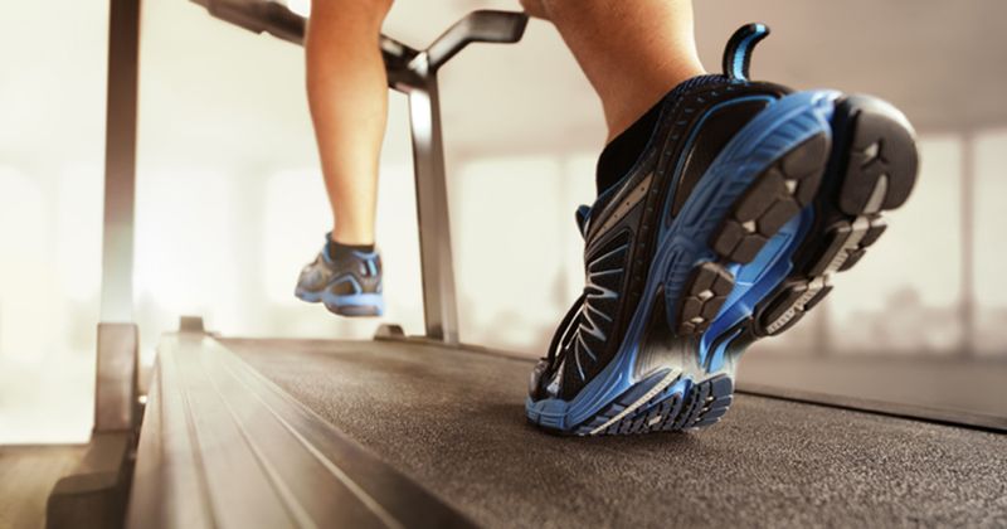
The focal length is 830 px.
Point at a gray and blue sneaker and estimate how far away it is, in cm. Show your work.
Location: (718, 247)
Edges: (555, 428), (846, 96)
Span in the image = √((846 - 555)² + (428 - 96)²) = 441 px
Physical span ≈ 26.1 cm
Depth = focal length × physical span / span in the image = 830 × 26.1 / 441 = 49.1 cm
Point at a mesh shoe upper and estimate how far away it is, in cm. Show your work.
Location: (640, 222)
Edges: (544, 396), (725, 78)
Span in the image = √((725 - 544)² + (396 - 78)²) = 366 px
Physical span ≈ 23.7 cm
Depth = focal length × physical span / span in the image = 830 × 23.7 / 366 = 53.7 cm
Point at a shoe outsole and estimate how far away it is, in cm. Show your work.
Location: (755, 217)
Edges: (623, 432), (899, 115)
Span in the image = √((899 - 623)² + (432 - 115)²) = 420 px
Physical span ≈ 23.0 cm
Depth = focal length × physical span / span in the image = 830 × 23.0 / 420 = 45.5 cm
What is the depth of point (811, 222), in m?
0.46
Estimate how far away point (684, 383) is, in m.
0.53
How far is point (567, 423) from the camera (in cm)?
57.3
